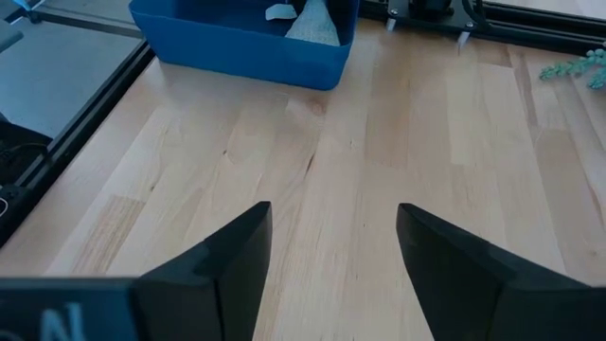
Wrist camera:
Out of the spot at 41,174 and the spot at 75,328, the one further from the camera is the spot at 41,174.
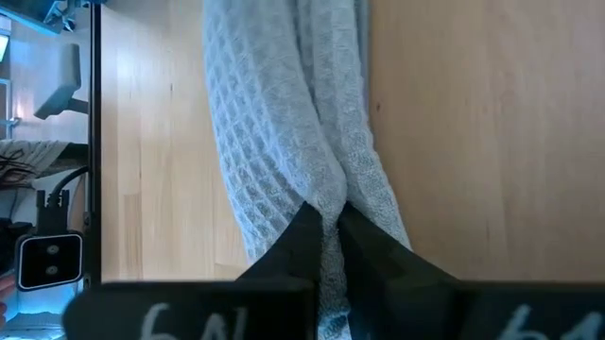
Out of the spot at 396,182 and the spot at 374,293, the one further from the camera is the spot at 396,182.
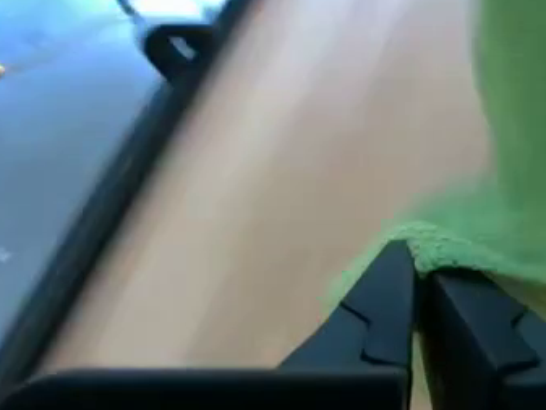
Out of the spot at 33,216 and the spot at 130,208, the one further from the camera is the spot at 33,216.
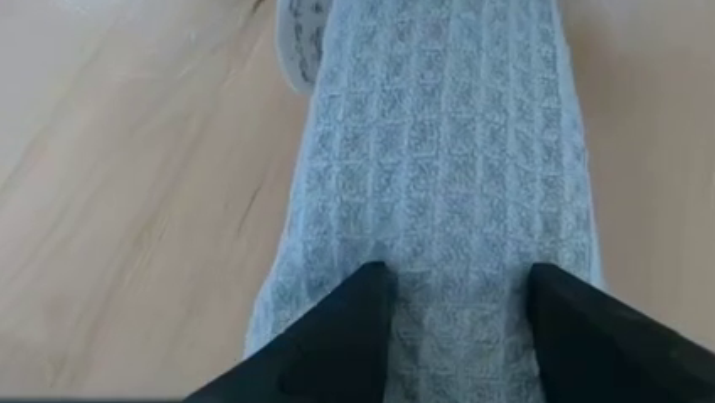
Out of the spot at 361,164 and the spot at 56,161, the one further from the camera is the spot at 56,161.
